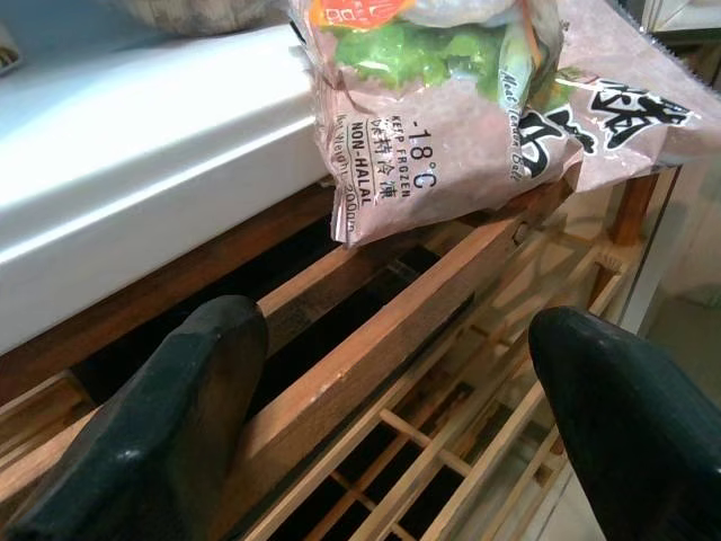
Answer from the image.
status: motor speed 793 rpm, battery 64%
### From the camera, how far is the wooden rack at (x=373, y=349)?
0.110 m

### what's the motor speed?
793 rpm

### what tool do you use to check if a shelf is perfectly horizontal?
a spirit level

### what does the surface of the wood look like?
it's brown and a bit worn, with some scuffs and a dark knot.

### The spot at pixel (x=247, y=362) vs the spot at pixel (x=584, y=157), which is nearer the lens?
the spot at pixel (x=247, y=362)

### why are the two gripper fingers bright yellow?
they're not, they're black

### Which is further off, the spot at pixel (x=72, y=80) or the spot at pixel (x=348, y=41)?
the spot at pixel (x=72, y=80)

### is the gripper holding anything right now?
no, nothing between the fingers

